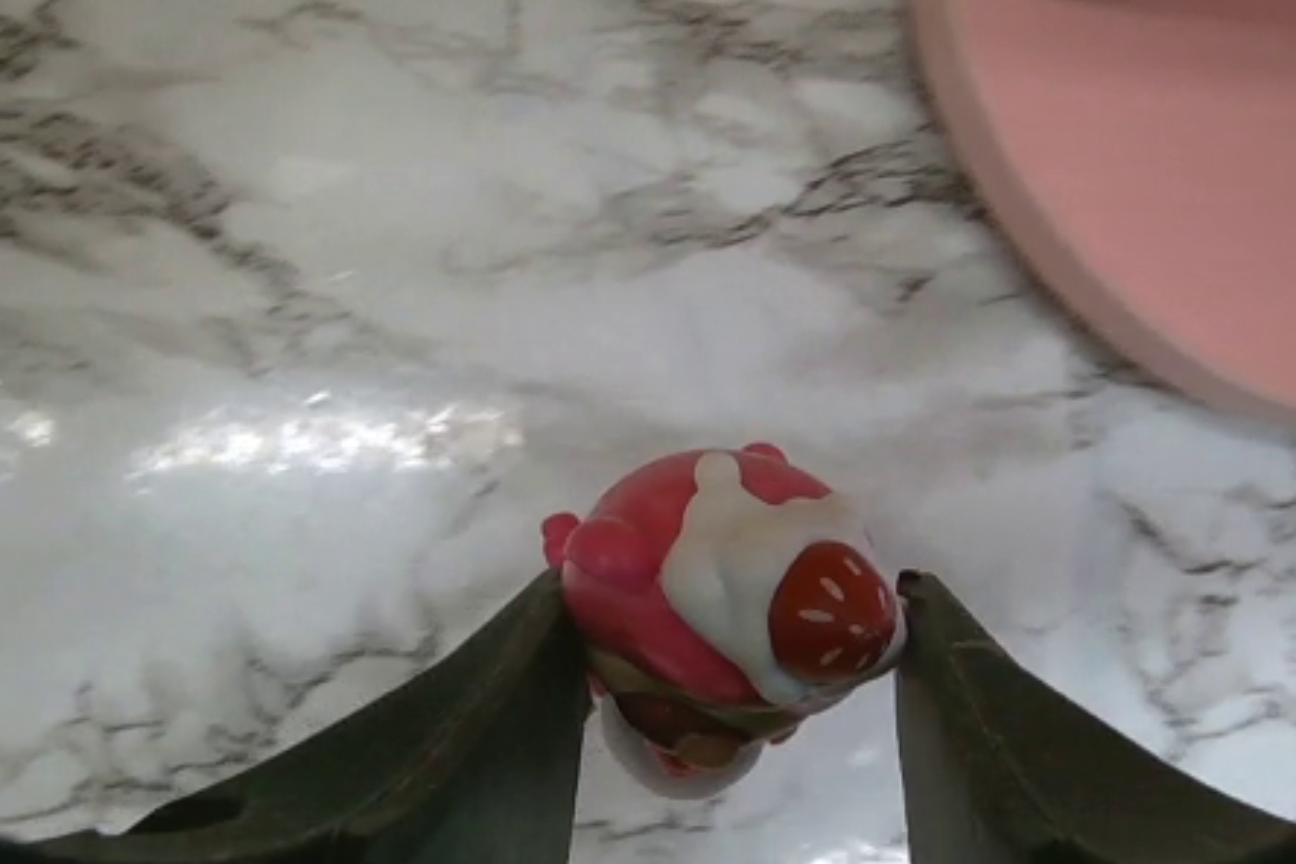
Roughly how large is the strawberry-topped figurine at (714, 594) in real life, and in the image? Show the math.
Actual size ≈ 3.6 cm
Edge pixels: (649, 464), (786, 738)
Size in pixels = √((786 - 649)² + (738 - 464)²) = 306 px
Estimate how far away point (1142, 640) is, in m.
0.22
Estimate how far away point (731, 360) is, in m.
0.20
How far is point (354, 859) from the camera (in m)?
0.07
